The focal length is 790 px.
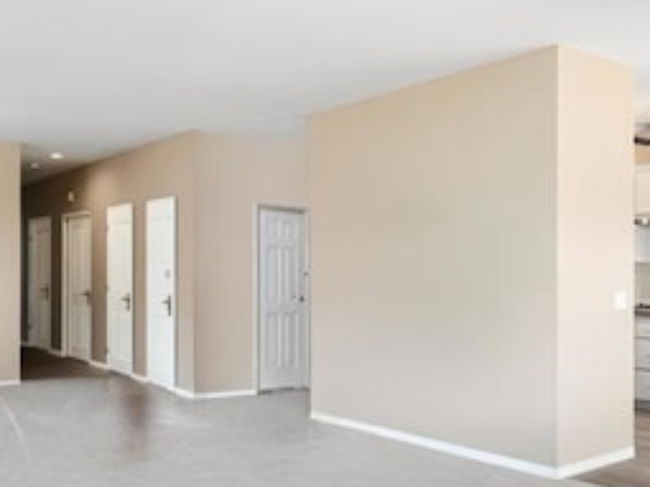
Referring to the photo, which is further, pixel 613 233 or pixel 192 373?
pixel 192 373

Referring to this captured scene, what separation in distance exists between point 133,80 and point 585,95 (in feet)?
10.2

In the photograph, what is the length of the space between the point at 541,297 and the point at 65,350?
8.12m

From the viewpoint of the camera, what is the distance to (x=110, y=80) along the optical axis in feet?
19.3

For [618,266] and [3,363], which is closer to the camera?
[618,266]

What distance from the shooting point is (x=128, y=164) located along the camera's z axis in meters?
9.17

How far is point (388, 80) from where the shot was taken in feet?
19.4

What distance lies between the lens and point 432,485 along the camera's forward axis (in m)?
4.56

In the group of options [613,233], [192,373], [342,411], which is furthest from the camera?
[192,373]

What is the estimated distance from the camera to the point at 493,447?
205 inches

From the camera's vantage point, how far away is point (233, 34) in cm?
487

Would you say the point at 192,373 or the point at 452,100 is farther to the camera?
the point at 192,373

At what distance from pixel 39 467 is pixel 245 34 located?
2950 mm

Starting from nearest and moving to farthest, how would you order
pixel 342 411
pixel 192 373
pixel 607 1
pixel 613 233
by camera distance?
1. pixel 607 1
2. pixel 613 233
3. pixel 342 411
4. pixel 192 373

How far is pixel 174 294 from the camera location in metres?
7.98

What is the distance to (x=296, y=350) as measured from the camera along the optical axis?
8.47 m

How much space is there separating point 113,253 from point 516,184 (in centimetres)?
564

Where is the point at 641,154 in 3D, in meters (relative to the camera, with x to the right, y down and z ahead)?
(2.95, -0.79, 7.95)

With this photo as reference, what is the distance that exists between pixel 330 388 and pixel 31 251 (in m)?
7.55

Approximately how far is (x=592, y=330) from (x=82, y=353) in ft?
24.6

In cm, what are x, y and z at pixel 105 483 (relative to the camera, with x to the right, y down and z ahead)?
(-129, 140, 438)

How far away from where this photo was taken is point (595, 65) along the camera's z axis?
5.38m

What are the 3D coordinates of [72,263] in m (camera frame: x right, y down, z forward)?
(-3.56, 0.30, 10.85)
